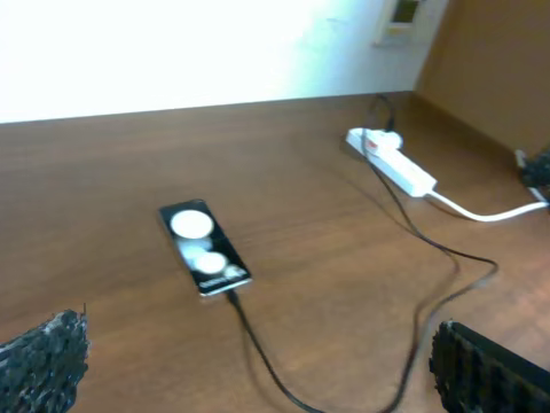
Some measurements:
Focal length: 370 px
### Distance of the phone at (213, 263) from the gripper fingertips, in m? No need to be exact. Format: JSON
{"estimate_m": 0.40}

